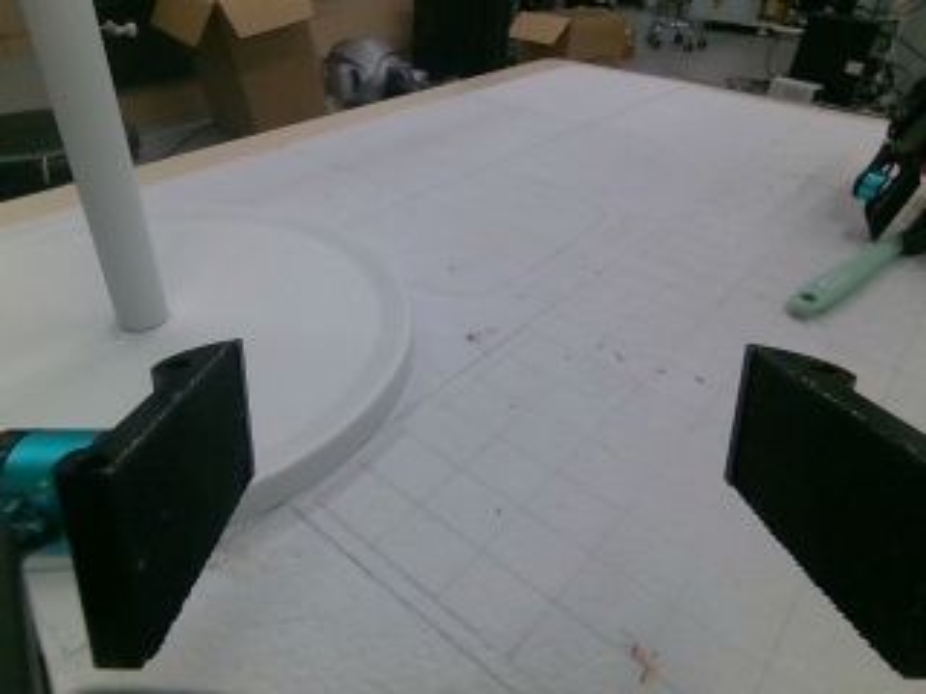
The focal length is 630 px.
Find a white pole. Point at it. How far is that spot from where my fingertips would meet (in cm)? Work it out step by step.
Where the fingertips would meet: pixel (482, 388), depth ≈ 11.4 cm
White pole: pixel (65, 30), depth ≈ 18.1 cm
Forward = object depth - fingertip depth = 18.1 - 11.4 = 6.7 cm
Right of the fingertips ≈ -11.5 cm
Down from the fingertips ≈ -10.0 cm
Straight-line distance = √(forward² + right² + down²) = √(6.7² + (-11.5)² + (-10.0)²) = 16.6 cm
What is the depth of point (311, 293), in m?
0.267
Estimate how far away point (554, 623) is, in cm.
15.8
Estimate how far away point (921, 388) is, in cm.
23.9
